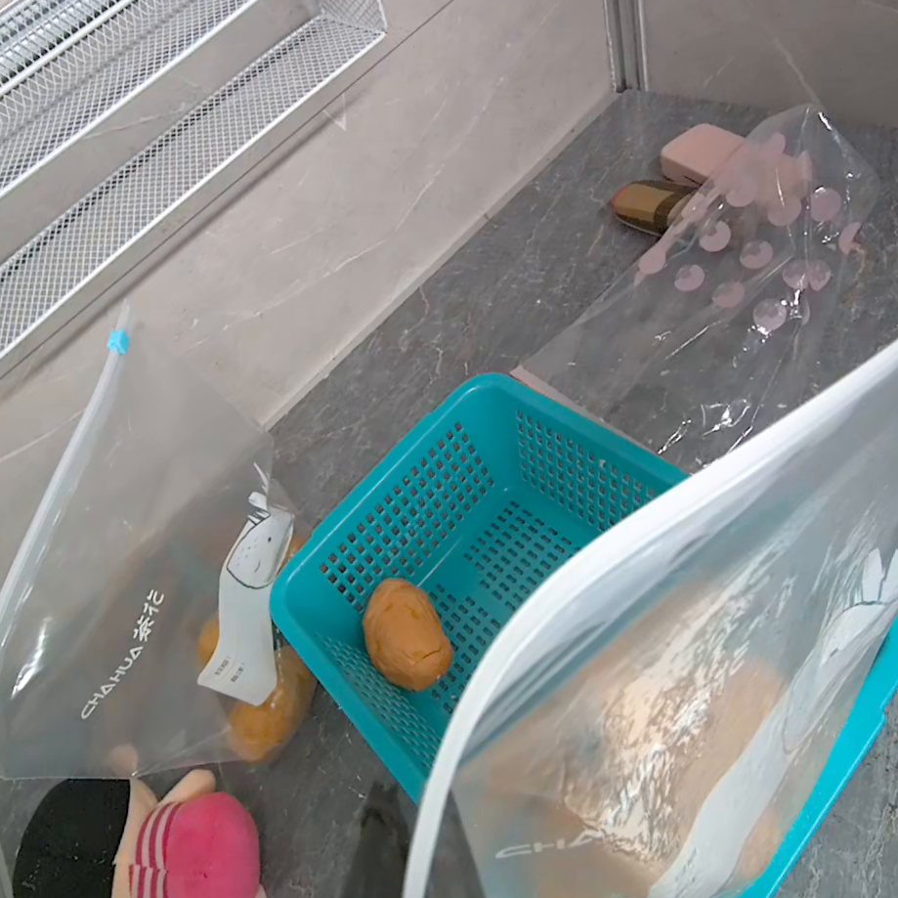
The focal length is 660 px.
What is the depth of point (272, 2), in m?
0.616
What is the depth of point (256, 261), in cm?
71.3
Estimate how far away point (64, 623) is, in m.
0.333
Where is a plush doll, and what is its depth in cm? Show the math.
Location: (124, 860)
Edge pixels: (12, 891), (258, 870)
Size in pixels = √((258 − 12)² + (891 − 870)²) = 247 px
Physical size ≈ 17.1 cm
Depth = focal length × physical size / size in pixels = 660 × 17.1 / 247 = 45.7 cm
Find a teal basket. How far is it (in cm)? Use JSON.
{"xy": [502, 485], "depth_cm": 59.6}
